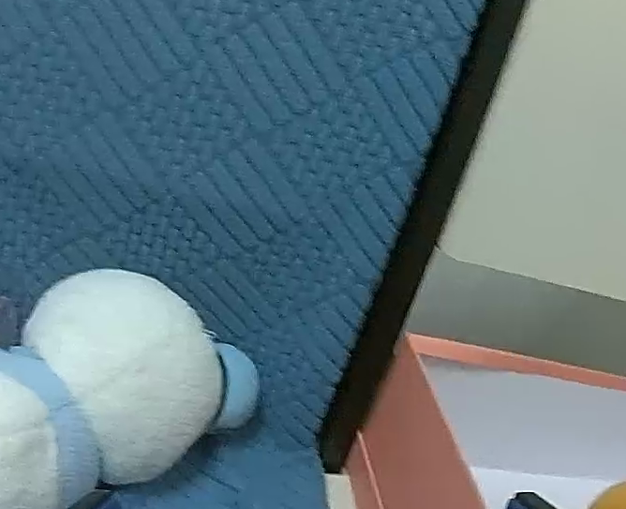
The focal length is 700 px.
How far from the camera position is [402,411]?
1.545 feet

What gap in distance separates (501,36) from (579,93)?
0.243 ft

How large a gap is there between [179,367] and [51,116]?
171mm

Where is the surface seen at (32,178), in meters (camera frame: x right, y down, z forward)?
(-0.165, -0.048, 0.394)

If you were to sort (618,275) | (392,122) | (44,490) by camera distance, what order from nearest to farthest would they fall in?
(44,490) → (392,122) → (618,275)

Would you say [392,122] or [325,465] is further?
[325,465]

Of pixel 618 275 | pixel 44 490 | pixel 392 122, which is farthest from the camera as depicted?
pixel 618 275

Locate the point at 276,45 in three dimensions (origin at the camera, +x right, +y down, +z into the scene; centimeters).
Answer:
(-2.1, -12.0, 39.2)

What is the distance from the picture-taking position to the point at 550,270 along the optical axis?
0.495m

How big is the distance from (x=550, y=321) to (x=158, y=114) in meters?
0.637

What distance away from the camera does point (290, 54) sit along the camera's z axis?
0.395 meters

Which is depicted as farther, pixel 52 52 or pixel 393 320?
pixel 393 320

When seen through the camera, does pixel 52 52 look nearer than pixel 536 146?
Yes

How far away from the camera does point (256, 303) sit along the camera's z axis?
1.514ft

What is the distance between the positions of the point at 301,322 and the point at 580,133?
0.228 metres

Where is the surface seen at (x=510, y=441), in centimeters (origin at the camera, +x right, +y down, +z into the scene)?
(16.3, 15.2, 55.2)

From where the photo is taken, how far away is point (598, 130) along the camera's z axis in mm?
449

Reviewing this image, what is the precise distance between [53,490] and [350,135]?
0.265 meters

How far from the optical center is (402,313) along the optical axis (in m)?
0.469

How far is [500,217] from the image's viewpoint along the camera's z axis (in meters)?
0.463

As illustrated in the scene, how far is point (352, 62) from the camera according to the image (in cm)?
40.1

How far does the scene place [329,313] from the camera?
1.526 ft

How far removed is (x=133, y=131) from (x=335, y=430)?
25.7cm
